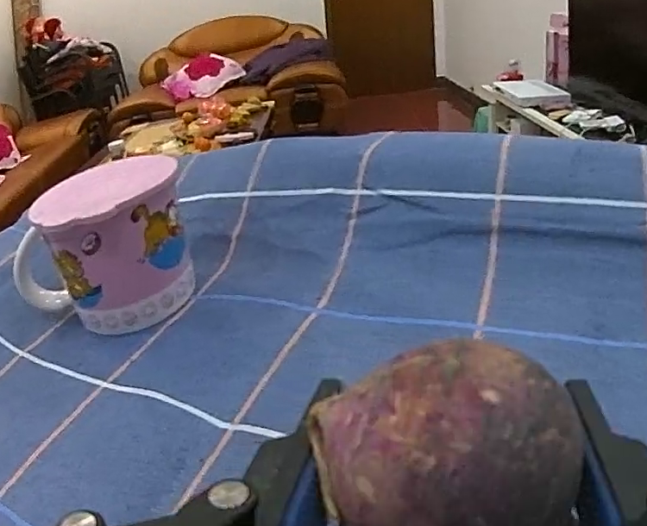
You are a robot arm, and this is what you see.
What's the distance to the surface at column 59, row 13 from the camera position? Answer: Its depth is about 3.69 meters.
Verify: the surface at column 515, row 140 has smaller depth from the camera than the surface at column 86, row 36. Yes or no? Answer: Yes
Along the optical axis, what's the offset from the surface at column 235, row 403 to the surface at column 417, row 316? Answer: The surface at column 417, row 316 is farther by 0.04 meters.
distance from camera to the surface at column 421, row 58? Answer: 4.18 meters.
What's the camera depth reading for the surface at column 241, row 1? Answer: Somewhere near 3.82 meters.
